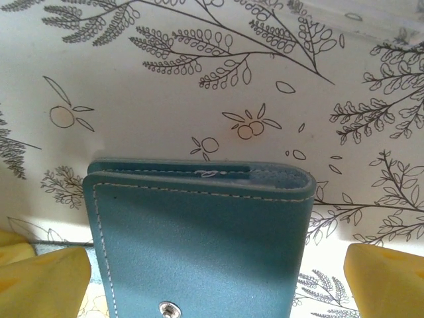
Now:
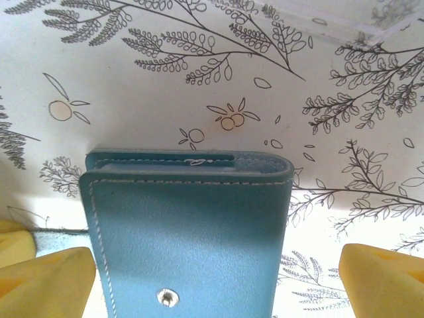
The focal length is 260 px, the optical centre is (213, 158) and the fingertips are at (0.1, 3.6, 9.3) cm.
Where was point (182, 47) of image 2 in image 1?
[196, 47]
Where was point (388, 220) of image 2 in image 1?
[421, 239]
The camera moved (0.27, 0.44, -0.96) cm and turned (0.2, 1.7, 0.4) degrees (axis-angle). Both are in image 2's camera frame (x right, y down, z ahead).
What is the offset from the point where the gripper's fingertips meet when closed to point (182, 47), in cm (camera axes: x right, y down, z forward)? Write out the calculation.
Match in image 1: (196, 47)
Lens distortion: small
Corrected for the turn = (196, 47) rotated by (-0.2, -1.7, -0.4) degrees = (187, 48)
Shift in x = 187 − 182 = 5 px, too small to triangulate
Depth ≈ 8.7 cm
Right of the camera = (x − centre x) × depth / focal length = (182 − 213) × 8.7 / 260 = -1.0 cm
Down from the camera = (y − centre y) × depth / focal length = (47 − 158) × 8.7 / 260 = -3.7 cm
Offset = (right, down, depth) − fingertips = (-1.0, -3.7, 8.7) − (0.1, 3.6, 9.3) = (-1.1, -7.3, -0.6) cm
Is that point where the fingertips would close? no
